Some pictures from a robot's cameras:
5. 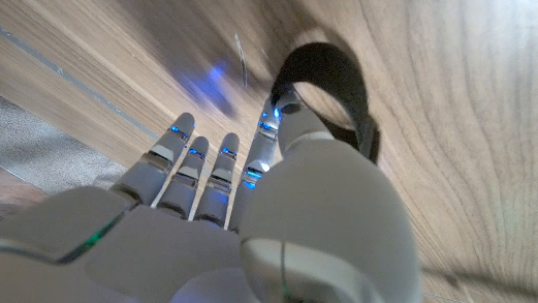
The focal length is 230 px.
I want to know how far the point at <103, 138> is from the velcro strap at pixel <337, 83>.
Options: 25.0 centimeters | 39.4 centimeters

39.4 centimeters

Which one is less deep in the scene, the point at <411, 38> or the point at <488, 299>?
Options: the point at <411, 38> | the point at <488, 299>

the point at <411, 38>

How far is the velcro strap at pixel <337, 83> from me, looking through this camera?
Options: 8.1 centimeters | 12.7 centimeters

12.7 centimeters

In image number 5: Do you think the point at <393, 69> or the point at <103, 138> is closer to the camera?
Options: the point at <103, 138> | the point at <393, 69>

the point at <393, 69>

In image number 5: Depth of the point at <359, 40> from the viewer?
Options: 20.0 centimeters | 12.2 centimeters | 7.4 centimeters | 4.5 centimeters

12.2 centimeters

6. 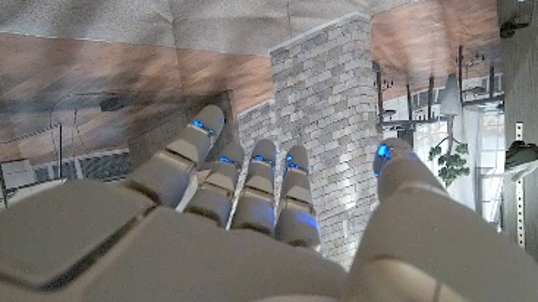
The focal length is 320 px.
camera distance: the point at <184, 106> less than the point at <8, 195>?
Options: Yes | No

No

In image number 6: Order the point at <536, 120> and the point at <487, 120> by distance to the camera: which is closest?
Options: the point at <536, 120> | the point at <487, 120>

the point at <487, 120>

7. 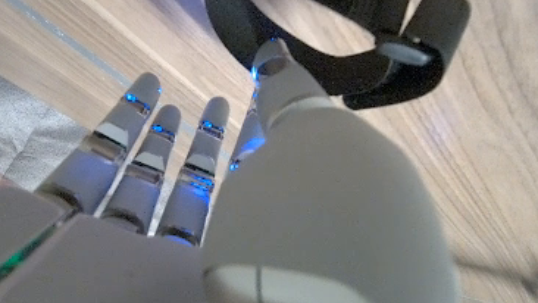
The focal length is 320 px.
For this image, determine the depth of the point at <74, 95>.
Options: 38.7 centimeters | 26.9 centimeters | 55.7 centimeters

38.7 centimeters

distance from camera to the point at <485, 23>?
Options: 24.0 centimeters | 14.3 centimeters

14.3 centimeters

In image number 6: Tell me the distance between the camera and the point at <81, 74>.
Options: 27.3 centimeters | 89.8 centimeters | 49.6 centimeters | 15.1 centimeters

49.6 centimeters

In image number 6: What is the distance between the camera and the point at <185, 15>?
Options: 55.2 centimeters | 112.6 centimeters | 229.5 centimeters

55.2 centimeters

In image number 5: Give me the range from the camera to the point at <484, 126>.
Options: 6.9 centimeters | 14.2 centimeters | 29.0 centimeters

14.2 centimeters

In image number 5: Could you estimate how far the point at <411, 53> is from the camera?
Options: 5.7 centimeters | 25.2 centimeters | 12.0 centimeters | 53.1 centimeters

12.0 centimeters

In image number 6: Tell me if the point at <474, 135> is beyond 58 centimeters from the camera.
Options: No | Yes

Yes

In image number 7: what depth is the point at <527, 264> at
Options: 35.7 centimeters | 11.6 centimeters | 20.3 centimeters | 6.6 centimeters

35.7 centimeters

